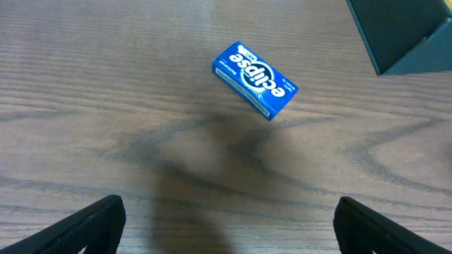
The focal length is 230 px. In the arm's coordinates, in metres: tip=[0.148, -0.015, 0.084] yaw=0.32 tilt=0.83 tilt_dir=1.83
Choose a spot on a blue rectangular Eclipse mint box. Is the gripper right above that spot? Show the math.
Blue rectangular Eclipse mint box: pixel (251, 77)
Spot straight below the gripper: (217, 212)
Error right in the image ≈ 0.027 m
Error up in the image ≈ 0.115 m
Image right, in the arm's axes = (cos(yaw), sin(yaw)) = (cos(0.32), sin(0.32)) = (0.949, 0.315)
Image up, in the arm's axes = (-sin(yaw), cos(yaw)) = (-0.315, 0.949)
Move = error right * image right + error up * image up = 0.027 * (0.949, 0.315) + 0.115 * (-0.315, 0.949) = (-0.011, 0.118) m
Target = tip + move = (0.148, -0.015) + (-0.011, 0.118) = (0.137, 0.103) m
Distance to move = sqrt((-0.011)^2 + 0.118^2) = 0.119 m
Lined up (within 0.02 m)? 0.119 >= 0.02, so no
